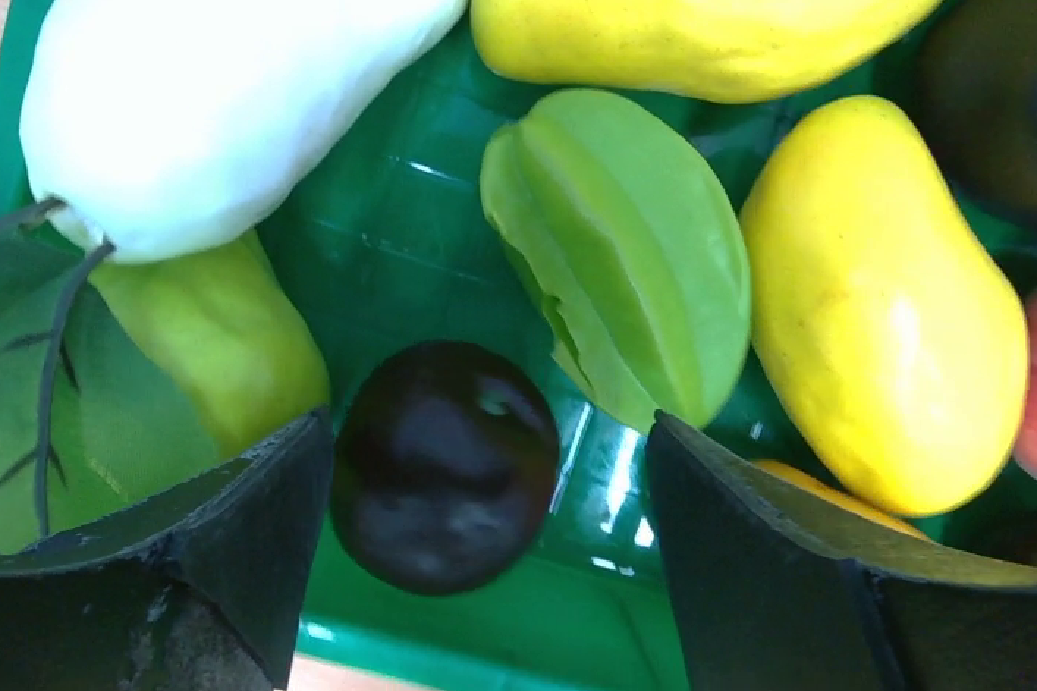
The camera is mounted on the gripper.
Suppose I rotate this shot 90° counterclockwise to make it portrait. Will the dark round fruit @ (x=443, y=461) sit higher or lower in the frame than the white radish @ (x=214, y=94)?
higher

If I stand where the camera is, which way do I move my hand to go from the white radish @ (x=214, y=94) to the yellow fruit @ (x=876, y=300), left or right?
right

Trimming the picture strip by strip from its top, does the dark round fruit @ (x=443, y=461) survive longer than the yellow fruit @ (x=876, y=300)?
yes

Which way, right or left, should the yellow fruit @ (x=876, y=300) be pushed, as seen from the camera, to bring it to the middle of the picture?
left

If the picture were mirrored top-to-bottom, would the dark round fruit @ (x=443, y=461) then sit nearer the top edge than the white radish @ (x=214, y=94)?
yes

